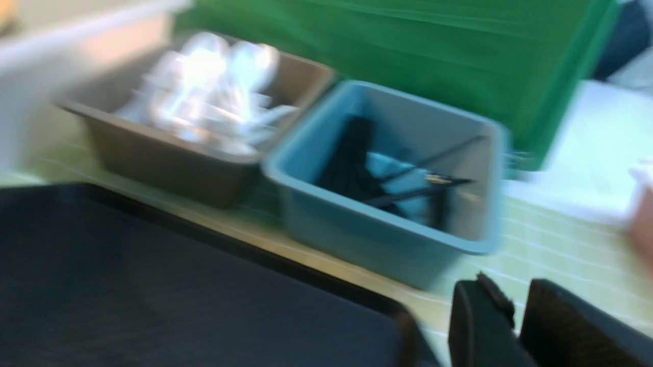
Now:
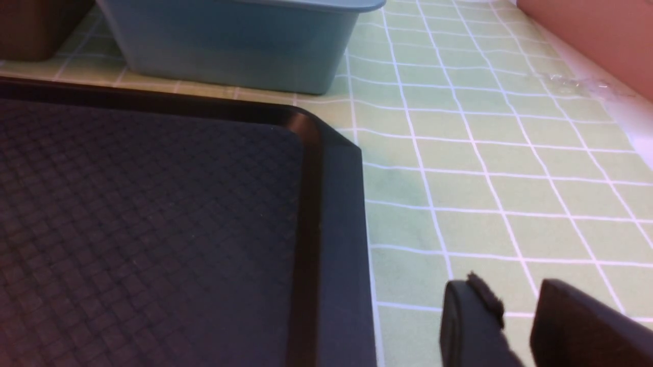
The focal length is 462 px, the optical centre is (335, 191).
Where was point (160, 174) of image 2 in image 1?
[289, 338]
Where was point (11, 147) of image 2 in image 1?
[193, 285]
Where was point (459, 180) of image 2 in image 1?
out of view
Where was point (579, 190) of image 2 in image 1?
out of view
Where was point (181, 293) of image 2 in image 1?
out of view
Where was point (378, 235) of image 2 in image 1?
out of view
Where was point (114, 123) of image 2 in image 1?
[265, 281]
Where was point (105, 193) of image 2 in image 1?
[249, 346]
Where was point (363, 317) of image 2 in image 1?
out of view
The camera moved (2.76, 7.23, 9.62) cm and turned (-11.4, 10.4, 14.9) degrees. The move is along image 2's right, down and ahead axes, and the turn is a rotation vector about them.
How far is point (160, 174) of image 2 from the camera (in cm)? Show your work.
Same point in image 1: (289, 338)
Lens distortion: small
With the camera's turn undone = (289, 338) rotated by (11.4, -10.4, -14.9) degrees = (234, 262)
Parallax in y = 262 - 174 = 88 px
Pixels from centre = 262 - 191 = 71 px
Depth = (focal length × move down - pixels from centre × move ahead) / parallax = (462 × 7.23 - 71 × 9.62) / 88 = (3340.26 - 683.02) / 88 = 2657.24 / 88 = 30.2 cm
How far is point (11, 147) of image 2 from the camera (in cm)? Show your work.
Same point in image 1: (193, 285)
Lens distortion: small
With the camera's turn undone = (193, 285) rotated by (11.4, -10.4, -14.9) degrees = (120, 242)
Parallax in x = 120 - 11 = 109 px
Pixels from centre = 120 - 335 = -215 px
Depth = (focal length × move right - pixels from centre × move ahead) / parallax = (462 × 2.76 - (-215) × 9.62) / 109 = (1275.12 - (-2068.3)) / 109 = 3343.42 / 109 = 30.7 cm
